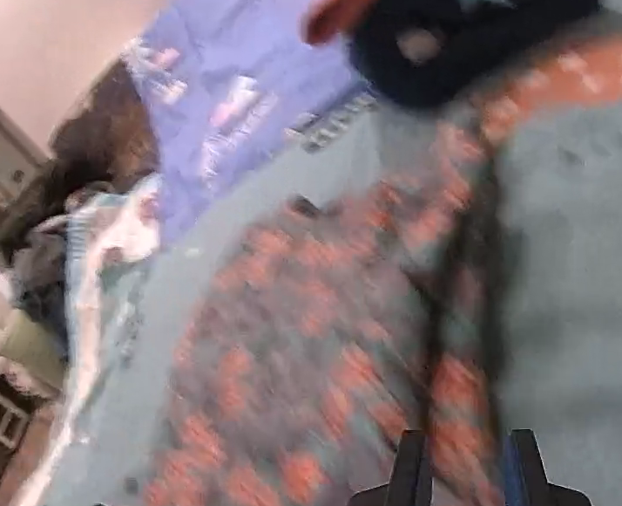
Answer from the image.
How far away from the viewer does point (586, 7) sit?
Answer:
0.363 m
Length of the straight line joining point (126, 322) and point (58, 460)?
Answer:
0.339 m
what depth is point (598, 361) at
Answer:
0.163 m
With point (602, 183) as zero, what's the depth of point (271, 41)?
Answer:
0.963 m
